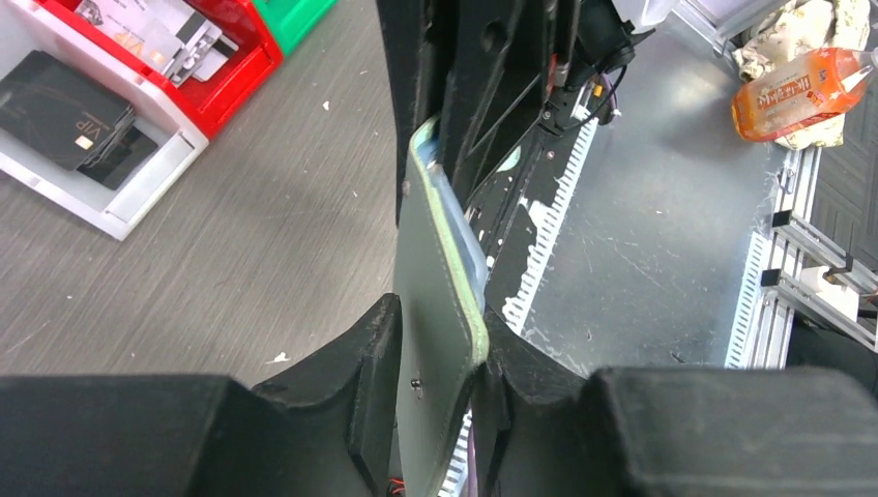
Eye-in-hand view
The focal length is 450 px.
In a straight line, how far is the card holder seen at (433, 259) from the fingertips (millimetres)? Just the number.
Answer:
31
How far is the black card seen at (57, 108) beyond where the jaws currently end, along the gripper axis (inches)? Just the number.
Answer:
10.2
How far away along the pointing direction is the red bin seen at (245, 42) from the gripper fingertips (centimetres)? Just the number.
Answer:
38.2
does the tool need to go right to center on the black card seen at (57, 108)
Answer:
no
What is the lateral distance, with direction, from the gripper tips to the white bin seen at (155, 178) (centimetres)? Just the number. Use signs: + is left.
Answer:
+24.9
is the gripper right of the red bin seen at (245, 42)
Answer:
yes
